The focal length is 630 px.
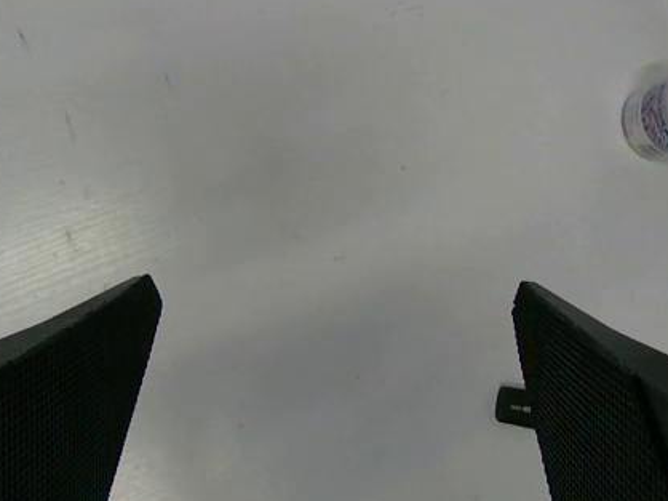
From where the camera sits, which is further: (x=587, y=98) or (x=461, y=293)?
(x=587, y=98)

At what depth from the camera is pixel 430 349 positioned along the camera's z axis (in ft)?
1.38

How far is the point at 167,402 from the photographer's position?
377mm

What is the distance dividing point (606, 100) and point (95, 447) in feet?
1.51

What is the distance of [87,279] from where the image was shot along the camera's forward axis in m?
0.37

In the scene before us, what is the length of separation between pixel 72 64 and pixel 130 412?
0.995ft

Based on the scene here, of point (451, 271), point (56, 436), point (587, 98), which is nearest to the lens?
point (56, 436)

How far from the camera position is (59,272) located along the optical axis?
368 millimetres

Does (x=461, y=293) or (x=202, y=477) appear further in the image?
(x=461, y=293)

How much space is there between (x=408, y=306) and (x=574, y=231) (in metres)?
0.14

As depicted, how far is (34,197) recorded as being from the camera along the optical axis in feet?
1.21

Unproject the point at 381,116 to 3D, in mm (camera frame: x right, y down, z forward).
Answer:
(33, -92, 424)

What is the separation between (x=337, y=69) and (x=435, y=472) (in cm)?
27.6

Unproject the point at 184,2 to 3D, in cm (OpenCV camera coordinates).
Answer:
(-9.6, -16.0, 39.7)

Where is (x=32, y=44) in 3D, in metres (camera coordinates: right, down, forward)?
(-0.180, -0.124, 0.373)

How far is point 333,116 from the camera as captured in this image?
1.364 ft

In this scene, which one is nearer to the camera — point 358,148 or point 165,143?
point 165,143

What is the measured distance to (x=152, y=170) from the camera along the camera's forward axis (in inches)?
15.15

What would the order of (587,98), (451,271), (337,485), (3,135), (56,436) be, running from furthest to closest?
(587,98) > (451,271) > (337,485) > (3,135) > (56,436)

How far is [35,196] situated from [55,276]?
0.05m

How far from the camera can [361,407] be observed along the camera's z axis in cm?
40.6

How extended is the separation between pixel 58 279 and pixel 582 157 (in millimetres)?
370

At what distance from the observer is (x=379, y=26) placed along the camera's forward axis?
42.9cm
